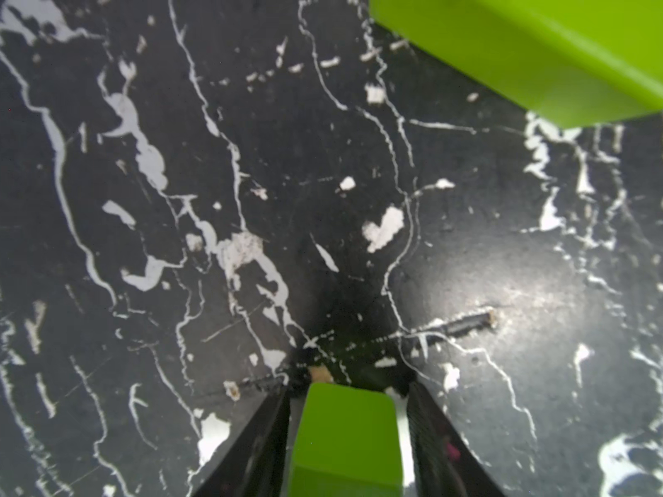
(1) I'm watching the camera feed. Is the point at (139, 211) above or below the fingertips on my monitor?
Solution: Above.
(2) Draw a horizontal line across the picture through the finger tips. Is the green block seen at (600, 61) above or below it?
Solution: Above.
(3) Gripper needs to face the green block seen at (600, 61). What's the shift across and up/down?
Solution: 1.6 in right, 3.6 in up.
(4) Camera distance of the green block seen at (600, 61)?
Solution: 1.8 in.
